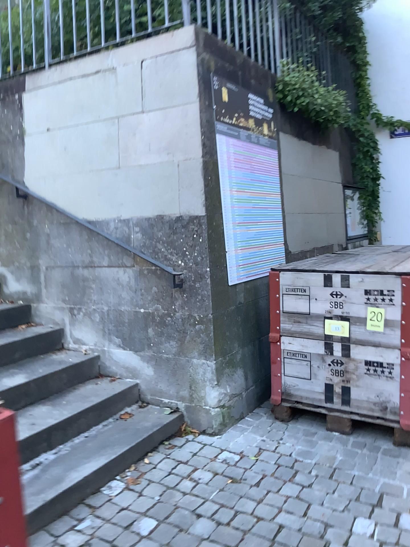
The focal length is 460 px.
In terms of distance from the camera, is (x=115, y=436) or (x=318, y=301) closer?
(x=115, y=436)

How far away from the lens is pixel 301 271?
8.90ft

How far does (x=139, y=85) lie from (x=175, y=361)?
1700mm

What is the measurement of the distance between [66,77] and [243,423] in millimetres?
2548

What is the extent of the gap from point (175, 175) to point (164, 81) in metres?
0.56

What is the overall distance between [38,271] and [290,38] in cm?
305

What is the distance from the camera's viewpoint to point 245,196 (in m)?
3.01

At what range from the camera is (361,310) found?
8.20 ft

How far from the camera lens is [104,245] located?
299 centimetres

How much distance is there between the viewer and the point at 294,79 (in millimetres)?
3535

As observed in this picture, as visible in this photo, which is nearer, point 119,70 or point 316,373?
point 316,373

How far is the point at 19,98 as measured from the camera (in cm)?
343

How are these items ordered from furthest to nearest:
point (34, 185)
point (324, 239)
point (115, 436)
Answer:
1. point (324, 239)
2. point (34, 185)
3. point (115, 436)

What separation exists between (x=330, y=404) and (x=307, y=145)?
7.76 ft

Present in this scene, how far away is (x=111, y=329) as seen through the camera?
300cm

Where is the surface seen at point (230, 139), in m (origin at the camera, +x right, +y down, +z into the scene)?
(0.17, -0.82, 2.90)

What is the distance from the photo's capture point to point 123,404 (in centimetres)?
276

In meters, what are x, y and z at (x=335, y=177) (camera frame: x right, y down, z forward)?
(1.34, -0.92, 4.68)

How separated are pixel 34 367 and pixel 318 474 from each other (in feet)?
5.73

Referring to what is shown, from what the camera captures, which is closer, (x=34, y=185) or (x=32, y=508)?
(x=32, y=508)

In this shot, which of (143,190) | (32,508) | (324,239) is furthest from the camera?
(324,239)

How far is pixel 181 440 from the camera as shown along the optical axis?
2586 millimetres

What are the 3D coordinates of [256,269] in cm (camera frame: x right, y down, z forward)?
(35, 1, 304)
